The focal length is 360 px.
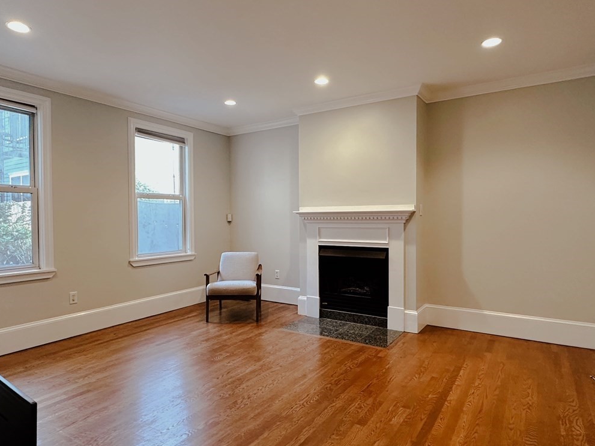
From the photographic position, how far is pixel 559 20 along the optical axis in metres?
2.57

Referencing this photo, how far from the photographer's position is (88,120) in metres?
3.99

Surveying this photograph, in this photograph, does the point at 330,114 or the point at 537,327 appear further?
the point at 330,114

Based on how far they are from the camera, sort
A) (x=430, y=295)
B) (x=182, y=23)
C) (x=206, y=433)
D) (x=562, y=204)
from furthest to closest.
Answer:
(x=430, y=295)
(x=562, y=204)
(x=182, y=23)
(x=206, y=433)

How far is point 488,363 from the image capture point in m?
3.14

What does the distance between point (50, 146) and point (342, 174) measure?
3.13 metres

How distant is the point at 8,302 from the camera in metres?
3.37

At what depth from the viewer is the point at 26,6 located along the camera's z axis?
7.61 ft

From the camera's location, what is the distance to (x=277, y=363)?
10.3 feet

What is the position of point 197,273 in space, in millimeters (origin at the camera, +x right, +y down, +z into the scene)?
(-1471, 742, 5365)

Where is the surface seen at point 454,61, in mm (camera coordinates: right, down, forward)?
(1400, -1439, 3249)

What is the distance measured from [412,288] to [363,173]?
1401mm

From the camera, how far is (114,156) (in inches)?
168

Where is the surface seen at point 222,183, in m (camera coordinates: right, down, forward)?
(-1.19, -0.63, 5.74)

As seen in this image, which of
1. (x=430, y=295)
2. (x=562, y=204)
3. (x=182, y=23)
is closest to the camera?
(x=182, y=23)

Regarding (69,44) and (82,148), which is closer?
(69,44)

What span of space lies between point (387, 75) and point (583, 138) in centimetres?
194

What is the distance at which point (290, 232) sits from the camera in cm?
527

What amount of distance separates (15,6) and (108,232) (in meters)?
2.45

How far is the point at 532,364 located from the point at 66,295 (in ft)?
14.7

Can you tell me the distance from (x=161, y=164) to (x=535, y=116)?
174 inches

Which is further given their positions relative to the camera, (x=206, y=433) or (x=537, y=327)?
(x=537, y=327)

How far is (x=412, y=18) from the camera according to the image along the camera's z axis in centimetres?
252
